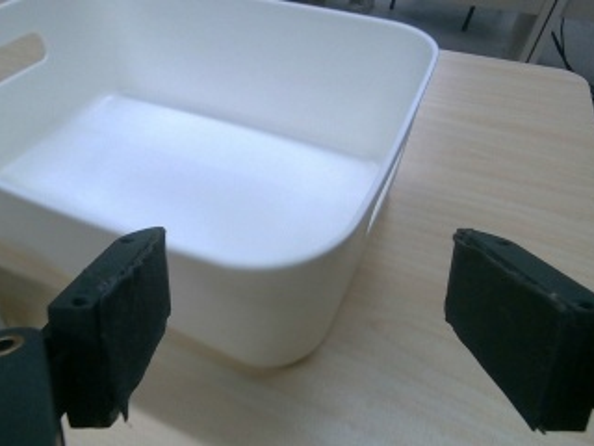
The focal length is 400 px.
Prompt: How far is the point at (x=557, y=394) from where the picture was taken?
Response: Looks like 7.0cm.

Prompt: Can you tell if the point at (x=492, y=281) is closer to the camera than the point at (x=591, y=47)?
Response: yep

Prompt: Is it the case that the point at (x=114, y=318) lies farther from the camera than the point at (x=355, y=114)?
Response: nope

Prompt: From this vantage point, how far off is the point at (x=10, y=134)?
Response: Approximately 29.7cm.

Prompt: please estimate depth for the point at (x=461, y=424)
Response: 19.2cm, roughly.

